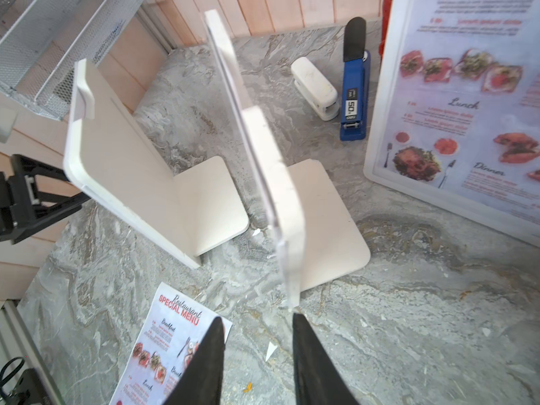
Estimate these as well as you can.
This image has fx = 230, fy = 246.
Sweeping sideways from the photo's centre, which direction gets you to the edge without ever passing the blue stapler at (355, 54), right or left? Format: JSON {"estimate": "left"}
Fill the blank with left or right so the sentence is incorrect for the camera view: 'The gripper is not to the ___ of the blue stapler at (355, 54).'
Format: JSON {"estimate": "left"}
If the robot's rightward approach in the camera view was meant to end in line with the white stapler at (313, 85), which error did it make, stopped short or overshot? Format: JSON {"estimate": "stopped short"}
